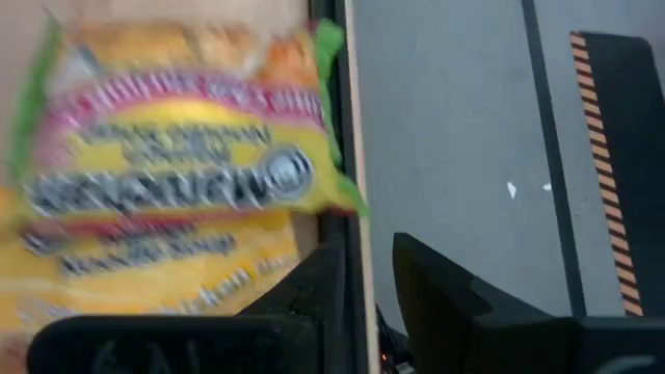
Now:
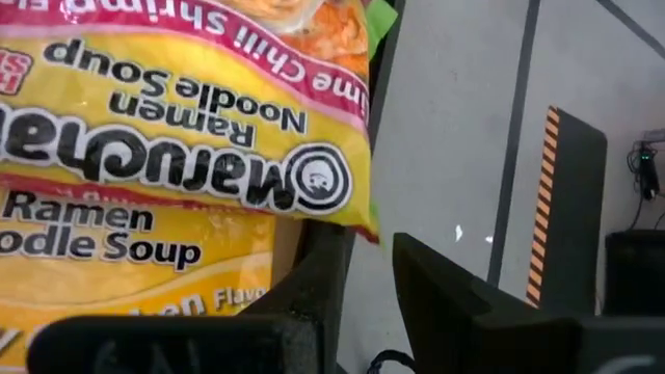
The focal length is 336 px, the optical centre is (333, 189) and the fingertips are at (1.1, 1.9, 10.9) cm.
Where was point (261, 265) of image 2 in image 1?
[285, 239]
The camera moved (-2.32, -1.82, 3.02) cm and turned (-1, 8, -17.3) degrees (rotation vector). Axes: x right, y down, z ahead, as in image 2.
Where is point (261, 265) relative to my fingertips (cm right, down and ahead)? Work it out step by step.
Match in image 1: (285, 239)
Lens distortion: small
Corrected for the turn = (285, 239) rotated by (1, -8, 17.3) degrees = (224, 210)
Parallax in y = 210 - 265 = -55 px
Pixels from centre = 210 - 189 = 21 px
Depth = (focal length × move down - pixels from centre × move ahead) / parallax = (336 × (-1.82) - 21 × 3.02) / (-55) = (-611.52 - 63.42) / (-55) = -674.94 / (-55) = 12.3 cm
Right of the camera = (x - centre x) × depth / focal length = (261 - 333) × 12.3 / 336 = -2.6 cm
Down from the camera = (y - centre y) × depth / focal length = (265 - 189) × 12.3 / 336 = 2.8 cm
Offset = (right, down, depth) - fingertips = (-2.6, 2.8, 12.3) - (1.1, 1.9, 10.9) = (-3.7, 0.9, 1.4) cm
Between the fingers? maybe
